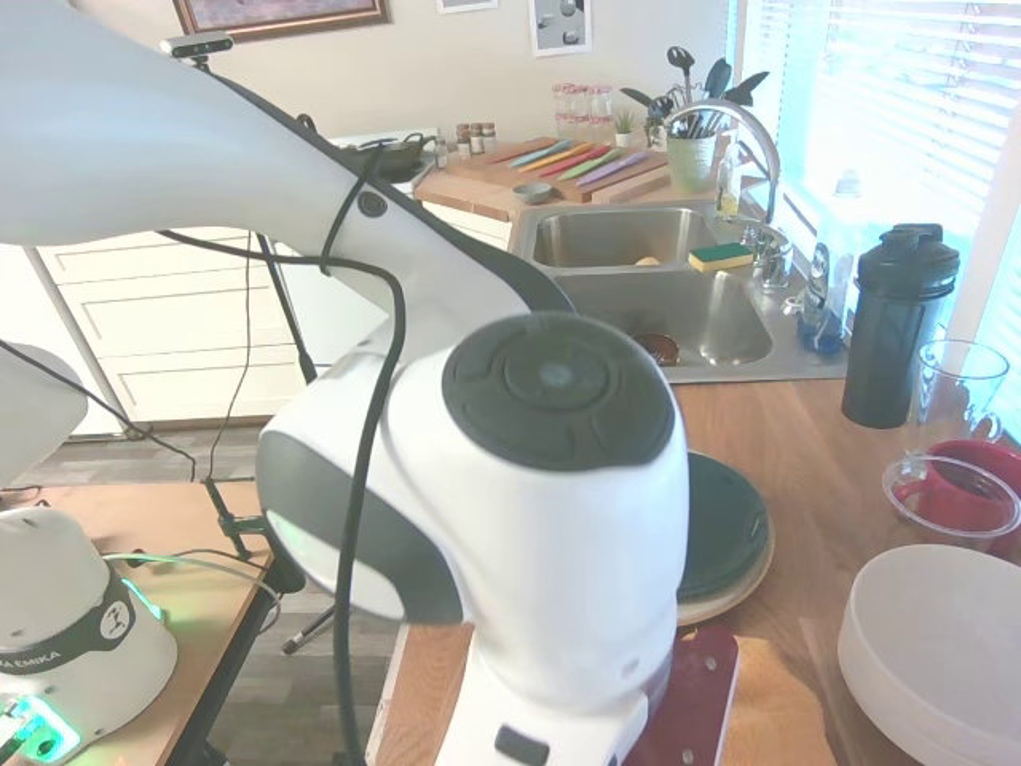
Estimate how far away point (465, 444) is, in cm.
17.8
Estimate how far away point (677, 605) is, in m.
0.255
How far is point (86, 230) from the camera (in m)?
0.280
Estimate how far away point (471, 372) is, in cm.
18.7
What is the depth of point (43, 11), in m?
0.245
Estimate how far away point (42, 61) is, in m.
0.236
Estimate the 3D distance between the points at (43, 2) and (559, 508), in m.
0.286
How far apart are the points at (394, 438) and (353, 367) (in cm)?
5.7
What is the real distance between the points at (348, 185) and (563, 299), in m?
0.119
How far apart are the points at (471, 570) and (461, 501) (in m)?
0.033
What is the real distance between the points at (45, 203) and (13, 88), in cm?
4.5
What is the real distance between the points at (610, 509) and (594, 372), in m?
0.041
